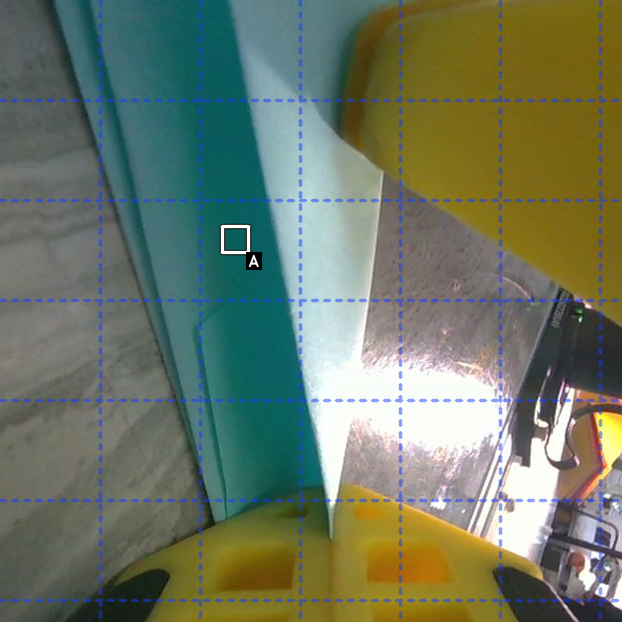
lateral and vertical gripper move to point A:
left by 0.011 m and up by 0.053 m
